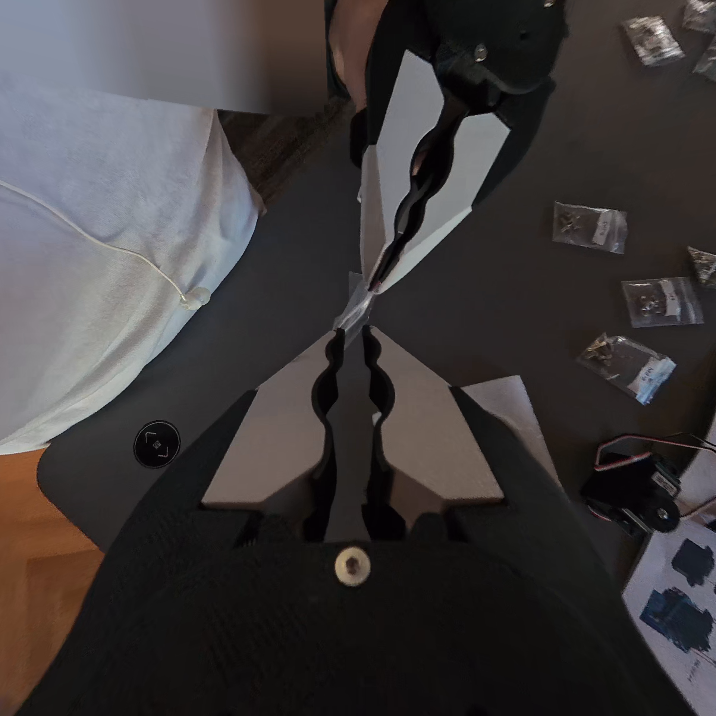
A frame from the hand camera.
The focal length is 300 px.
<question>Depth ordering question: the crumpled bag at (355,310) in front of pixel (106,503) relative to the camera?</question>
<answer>Yes</answer>
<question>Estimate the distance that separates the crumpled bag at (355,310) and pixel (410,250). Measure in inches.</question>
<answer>1.6</answer>
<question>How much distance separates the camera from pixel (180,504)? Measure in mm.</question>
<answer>64</answer>
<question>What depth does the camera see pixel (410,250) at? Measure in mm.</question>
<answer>149</answer>
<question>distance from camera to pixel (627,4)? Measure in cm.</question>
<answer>31.0</answer>
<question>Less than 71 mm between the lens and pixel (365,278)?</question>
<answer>No</answer>
